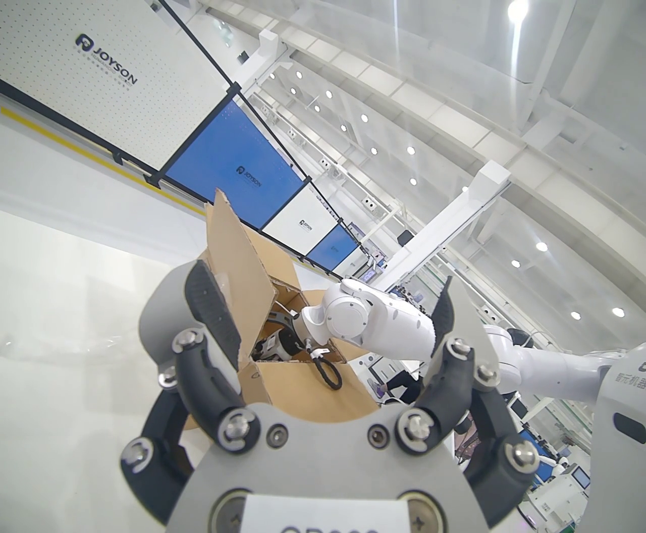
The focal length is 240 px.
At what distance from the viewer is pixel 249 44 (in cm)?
947.1

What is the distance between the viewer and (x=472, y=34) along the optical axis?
628.3 centimetres

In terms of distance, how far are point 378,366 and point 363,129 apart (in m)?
9.606

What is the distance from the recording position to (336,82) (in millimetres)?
9763

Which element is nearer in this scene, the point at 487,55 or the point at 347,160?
the point at 487,55

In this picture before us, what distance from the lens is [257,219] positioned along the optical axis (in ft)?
11.154

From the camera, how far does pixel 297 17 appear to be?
365.11 inches

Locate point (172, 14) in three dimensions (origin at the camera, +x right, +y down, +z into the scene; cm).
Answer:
(-106.9, -170.7, 146.6)

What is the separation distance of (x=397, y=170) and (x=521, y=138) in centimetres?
416.4

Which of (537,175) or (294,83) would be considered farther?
(294,83)

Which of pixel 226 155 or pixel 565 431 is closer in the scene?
pixel 226 155

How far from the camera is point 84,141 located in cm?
171.6

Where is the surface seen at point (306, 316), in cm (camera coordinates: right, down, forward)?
(-4.1, 9.0, 43.9)

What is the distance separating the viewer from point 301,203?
369.0cm

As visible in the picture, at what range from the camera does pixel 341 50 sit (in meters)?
9.416

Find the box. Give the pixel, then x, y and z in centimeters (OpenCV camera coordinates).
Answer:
(303, 387), at (-3.8, 17.8, 35.0)

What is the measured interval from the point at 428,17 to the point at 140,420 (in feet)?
34.545

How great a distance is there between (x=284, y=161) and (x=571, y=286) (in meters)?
9.816
